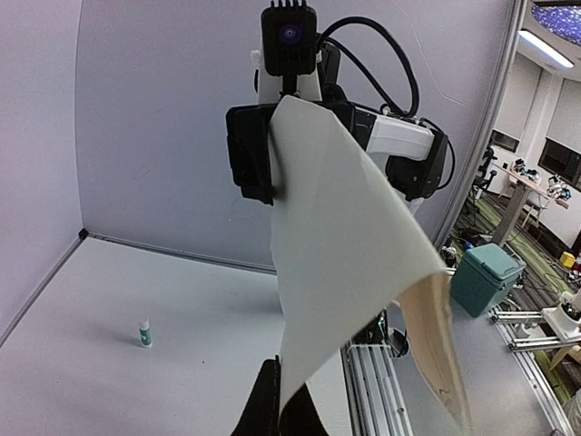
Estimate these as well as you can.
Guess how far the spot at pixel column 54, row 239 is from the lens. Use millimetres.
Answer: 641
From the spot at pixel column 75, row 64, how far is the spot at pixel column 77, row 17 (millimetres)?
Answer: 119
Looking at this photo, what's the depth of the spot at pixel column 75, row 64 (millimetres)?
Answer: 579
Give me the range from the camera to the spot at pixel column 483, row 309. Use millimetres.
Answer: 743
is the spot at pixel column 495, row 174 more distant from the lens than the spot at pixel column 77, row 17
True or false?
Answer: true
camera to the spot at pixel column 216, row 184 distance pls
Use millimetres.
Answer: 748
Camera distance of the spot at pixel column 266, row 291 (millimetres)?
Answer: 759
